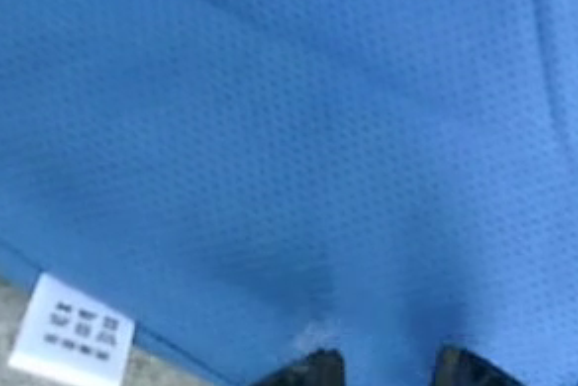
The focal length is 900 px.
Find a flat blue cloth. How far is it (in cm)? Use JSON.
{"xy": [398, 30], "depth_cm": 14.3}
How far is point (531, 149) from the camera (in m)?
0.145
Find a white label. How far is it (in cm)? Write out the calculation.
Pixel: (72, 333)
Edge pixels: (24, 319), (127, 355)
Span in the image = √((127 − 24)² + (355 − 319)²) = 109 px
Real span ≈ 1.7 cm
Depth = focal length × real span ÷ span in the image = 900 × 1.7 ÷ 109 = 14.0 cm
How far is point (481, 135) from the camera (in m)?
0.144
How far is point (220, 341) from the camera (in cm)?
14.8
